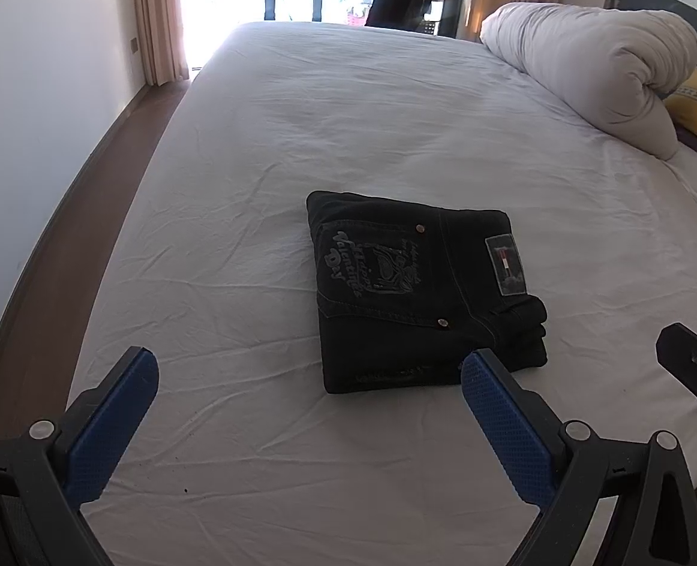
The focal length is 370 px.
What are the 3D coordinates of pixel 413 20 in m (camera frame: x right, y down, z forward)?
(0.420, -1.510, 1.746)

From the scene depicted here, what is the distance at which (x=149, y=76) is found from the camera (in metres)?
1.761

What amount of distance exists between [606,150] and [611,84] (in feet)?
0.790

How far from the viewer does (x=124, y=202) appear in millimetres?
1210

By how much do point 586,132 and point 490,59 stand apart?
568 mm

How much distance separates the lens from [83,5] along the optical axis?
900 mm

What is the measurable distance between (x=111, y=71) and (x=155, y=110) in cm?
37.8

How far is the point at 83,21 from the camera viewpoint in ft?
3.082

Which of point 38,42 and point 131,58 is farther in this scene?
point 131,58

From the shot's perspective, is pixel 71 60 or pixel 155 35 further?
pixel 155 35

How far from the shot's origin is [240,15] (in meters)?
1.945

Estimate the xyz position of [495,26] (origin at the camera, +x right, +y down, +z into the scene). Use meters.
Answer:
(0.698, -1.120, 1.275)

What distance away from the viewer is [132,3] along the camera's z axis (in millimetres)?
1336

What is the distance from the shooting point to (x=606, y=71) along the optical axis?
80.6 cm

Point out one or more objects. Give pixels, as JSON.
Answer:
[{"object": "white bed sheet", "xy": [381, 129]}]

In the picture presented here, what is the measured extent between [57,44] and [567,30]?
6.112 ft

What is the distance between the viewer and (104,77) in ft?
4.115
